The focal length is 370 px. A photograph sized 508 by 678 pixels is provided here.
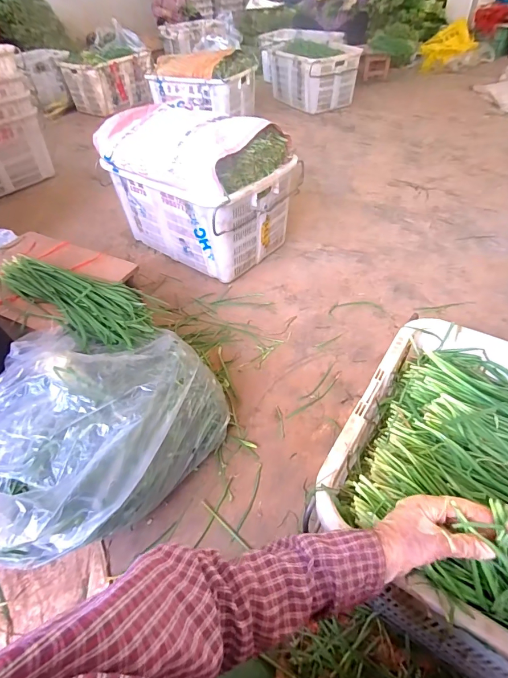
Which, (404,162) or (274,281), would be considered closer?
(274,281)

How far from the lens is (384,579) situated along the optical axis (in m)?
0.384

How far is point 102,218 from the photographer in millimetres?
2014

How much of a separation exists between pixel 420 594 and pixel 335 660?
338mm

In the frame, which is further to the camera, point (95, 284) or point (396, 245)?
point (396, 245)

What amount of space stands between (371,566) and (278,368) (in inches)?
31.24

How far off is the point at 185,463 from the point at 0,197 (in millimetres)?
2188

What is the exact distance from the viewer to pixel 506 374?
0.715 meters

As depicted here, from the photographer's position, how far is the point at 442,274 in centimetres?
150.3

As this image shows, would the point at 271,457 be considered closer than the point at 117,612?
No

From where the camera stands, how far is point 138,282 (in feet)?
5.069

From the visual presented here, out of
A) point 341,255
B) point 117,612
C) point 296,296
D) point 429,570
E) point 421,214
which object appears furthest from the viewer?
point 421,214

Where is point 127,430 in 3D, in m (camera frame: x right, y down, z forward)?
(-0.246, 0.178, 0.722)

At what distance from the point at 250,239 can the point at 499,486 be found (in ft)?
3.681

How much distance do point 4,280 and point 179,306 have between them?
0.554 metres

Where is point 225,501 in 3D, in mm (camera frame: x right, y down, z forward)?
(-68, 384, 878)

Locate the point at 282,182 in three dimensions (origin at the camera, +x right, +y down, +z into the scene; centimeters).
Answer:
(10.7, -58.1, 137.3)

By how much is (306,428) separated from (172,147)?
96.5 centimetres

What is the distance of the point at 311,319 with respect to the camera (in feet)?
4.323

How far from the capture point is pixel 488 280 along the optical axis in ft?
4.867

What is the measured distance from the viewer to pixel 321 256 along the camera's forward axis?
161.4 cm

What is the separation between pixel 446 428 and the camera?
23.17 inches

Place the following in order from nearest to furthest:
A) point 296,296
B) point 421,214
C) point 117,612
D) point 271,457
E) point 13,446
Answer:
point 117,612
point 13,446
point 271,457
point 296,296
point 421,214
